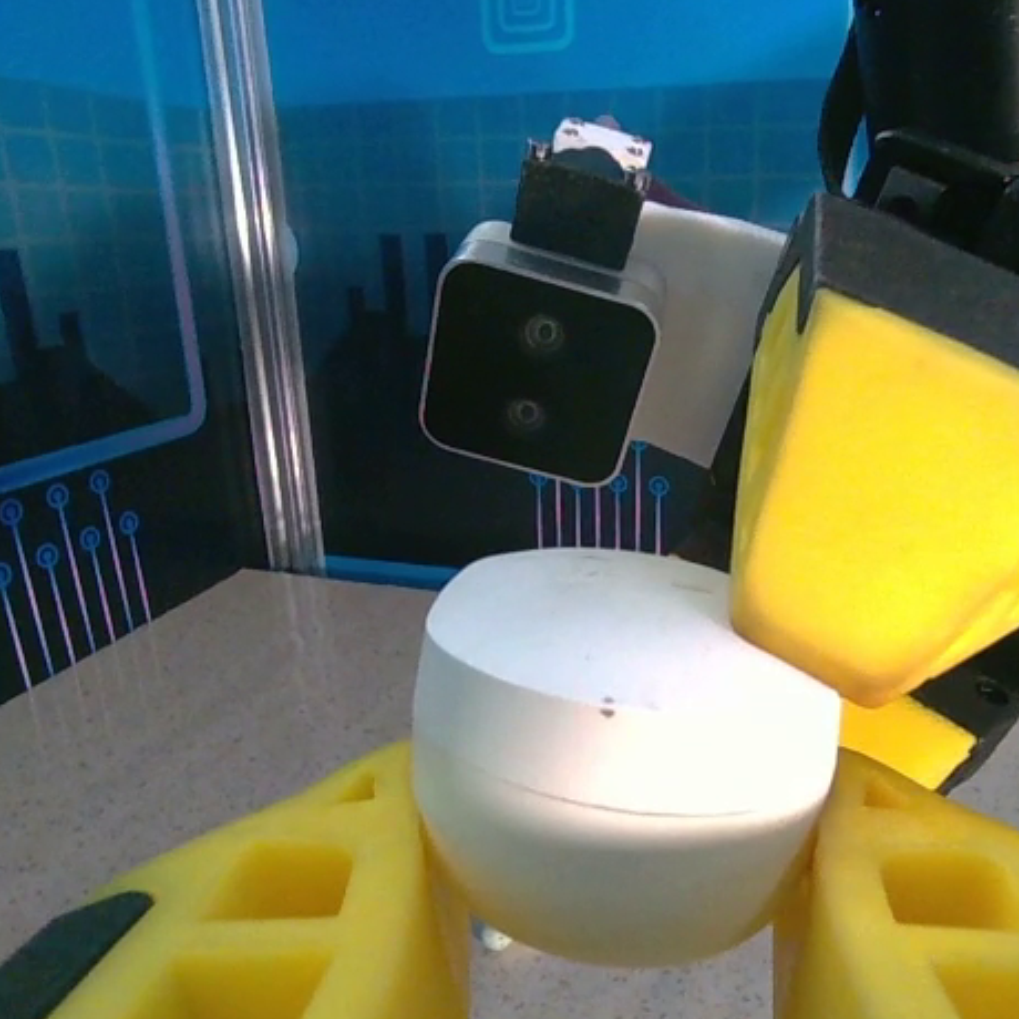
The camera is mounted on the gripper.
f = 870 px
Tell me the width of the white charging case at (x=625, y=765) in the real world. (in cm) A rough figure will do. 4 cm.
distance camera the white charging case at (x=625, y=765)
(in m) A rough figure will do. 0.06 m.
